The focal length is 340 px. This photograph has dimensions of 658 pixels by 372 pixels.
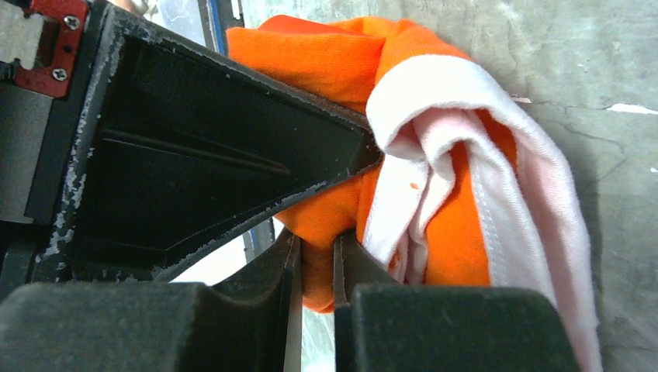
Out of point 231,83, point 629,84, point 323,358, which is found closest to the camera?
point 629,84

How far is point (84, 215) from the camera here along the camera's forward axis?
7.6 cm

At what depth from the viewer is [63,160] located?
2.63 inches

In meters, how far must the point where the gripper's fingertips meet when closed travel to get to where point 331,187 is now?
0.041

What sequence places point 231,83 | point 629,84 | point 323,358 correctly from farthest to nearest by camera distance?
point 323,358 > point 231,83 > point 629,84

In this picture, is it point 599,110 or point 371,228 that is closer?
point 599,110

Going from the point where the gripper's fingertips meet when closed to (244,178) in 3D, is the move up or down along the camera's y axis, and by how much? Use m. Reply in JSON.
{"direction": "up", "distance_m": 0.020}

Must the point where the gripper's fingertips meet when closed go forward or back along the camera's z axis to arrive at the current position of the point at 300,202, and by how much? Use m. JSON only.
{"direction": "back", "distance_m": 0.035}

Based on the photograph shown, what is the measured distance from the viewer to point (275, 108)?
0.093 metres

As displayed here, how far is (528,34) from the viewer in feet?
0.251

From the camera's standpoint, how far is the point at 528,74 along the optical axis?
0.258 ft

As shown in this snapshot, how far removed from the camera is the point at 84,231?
8.1 cm

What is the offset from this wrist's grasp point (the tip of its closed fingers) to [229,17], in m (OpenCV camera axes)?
(-0.079, -0.153, 0.119)

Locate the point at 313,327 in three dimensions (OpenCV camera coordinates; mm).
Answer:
(-17, 117, 275)

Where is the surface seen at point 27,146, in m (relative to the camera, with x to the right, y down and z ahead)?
(-0.059, -0.007, 0.064)

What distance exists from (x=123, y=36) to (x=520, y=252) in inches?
3.69

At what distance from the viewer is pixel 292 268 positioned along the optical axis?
3.50 inches

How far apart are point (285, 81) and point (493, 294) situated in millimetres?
85

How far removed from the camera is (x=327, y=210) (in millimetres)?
114

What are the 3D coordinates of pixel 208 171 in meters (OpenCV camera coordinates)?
(-0.035, -0.003, 0.092)

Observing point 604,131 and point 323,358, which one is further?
point 323,358

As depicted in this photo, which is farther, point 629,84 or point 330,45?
point 330,45

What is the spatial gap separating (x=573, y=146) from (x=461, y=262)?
0.123ft

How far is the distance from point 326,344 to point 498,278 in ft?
0.691

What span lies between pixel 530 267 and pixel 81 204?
10.0 centimetres

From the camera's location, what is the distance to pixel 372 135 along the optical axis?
103 millimetres
